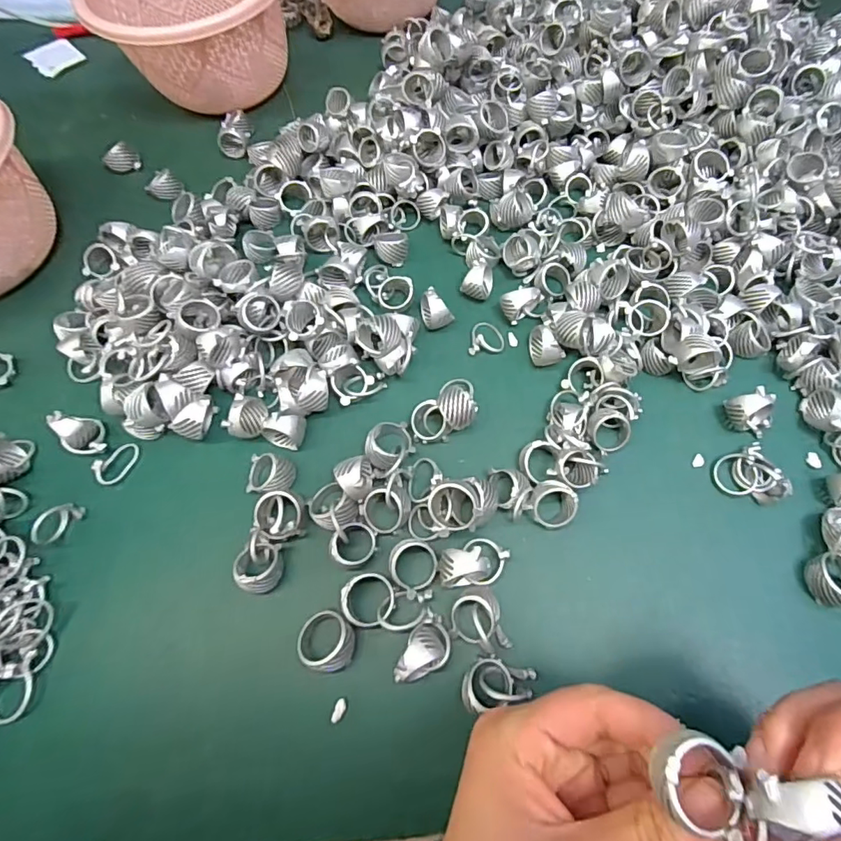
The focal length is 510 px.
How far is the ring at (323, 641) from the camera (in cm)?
24.0
